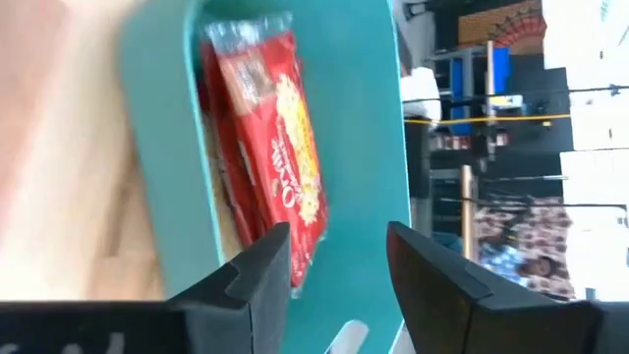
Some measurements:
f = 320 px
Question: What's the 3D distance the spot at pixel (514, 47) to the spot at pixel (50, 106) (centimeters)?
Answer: 403.0 cm.

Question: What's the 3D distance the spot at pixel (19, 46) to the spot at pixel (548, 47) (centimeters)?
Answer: 398.7 cm.

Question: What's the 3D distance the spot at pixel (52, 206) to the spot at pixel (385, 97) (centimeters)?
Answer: 23.5 cm.

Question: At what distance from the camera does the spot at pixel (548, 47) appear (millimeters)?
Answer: 3055 mm.

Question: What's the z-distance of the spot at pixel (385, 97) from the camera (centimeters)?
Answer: 26.7 cm.

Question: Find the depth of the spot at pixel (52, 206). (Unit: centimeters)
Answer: 15.5 cm.

